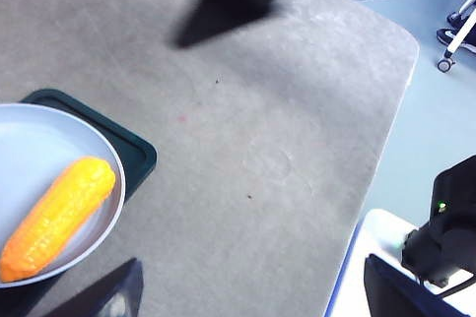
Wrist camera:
Which side of the frame, right or left, is free of the corn?
right
If a printed copy of the photo were rotated by 180 degrees twice, where would the corn be, left or right?
left
